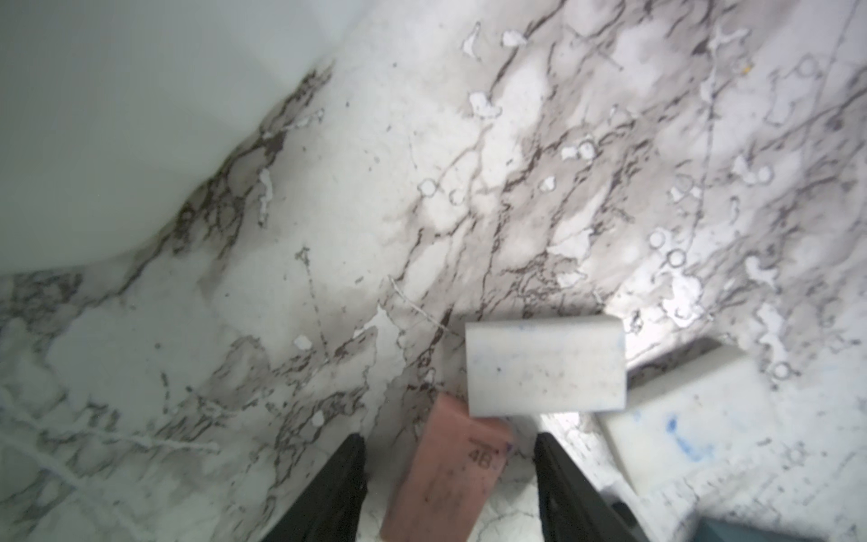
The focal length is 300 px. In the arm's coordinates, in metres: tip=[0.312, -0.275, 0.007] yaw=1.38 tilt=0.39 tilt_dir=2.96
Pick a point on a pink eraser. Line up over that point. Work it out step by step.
Pink eraser: pixel (459, 461)
Going straight down, the gripper lands at: (443, 447)
Offset right in the picture ≈ 0.004 m
Offset up in the picture ≈ 0.005 m, ignoring height (the point only appears below the landing spot because of the viewpoint)
Picture right, in the arm's axes = (cos(yaw), sin(yaw)) = (cos(1.38), sin(1.38)) = (0.190, 0.982)
Picture up, in the arm's axes = (-sin(yaw), cos(yaw)) = (-0.982, 0.190)
Move = offset right · picture right + offset up · picture up = 0.004 · (0.190, 0.982) + 0.005 · (-0.982, 0.190) = (-0.004, 0.005) m
Target = tip + move = (0.312, -0.275) + (-0.004, 0.005) = (0.308, -0.270) m
Length of the move = √((-0.004)² + 0.005²) = 0.006 m
Lined up to begin with (within 0.02 m)? 0.006 < 0.02, so yes
